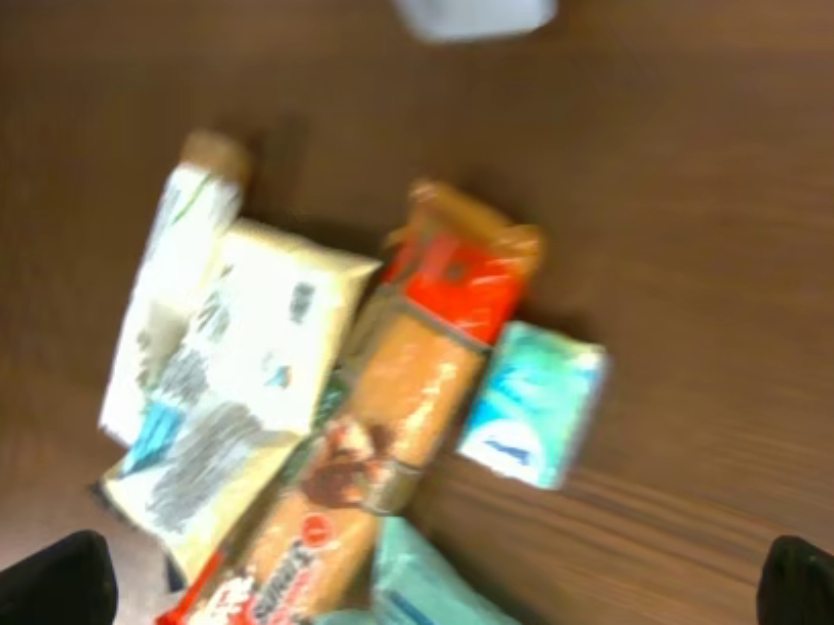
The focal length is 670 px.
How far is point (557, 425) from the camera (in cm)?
32.7
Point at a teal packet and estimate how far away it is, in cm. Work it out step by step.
Pixel: (532, 409)
Edges: (507, 474), (559, 335)
Apparent span = √((559 - 507)² + (474 - 335)²) = 148 px
Physical span ≈ 7.5 cm
Depth = focal length · physical span / apparent span = 670 · 7.5 / 148 = 34.0 cm
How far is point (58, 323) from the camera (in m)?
0.540
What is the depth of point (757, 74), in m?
0.353
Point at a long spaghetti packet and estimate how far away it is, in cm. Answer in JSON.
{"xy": [436, 311], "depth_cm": 35.7}
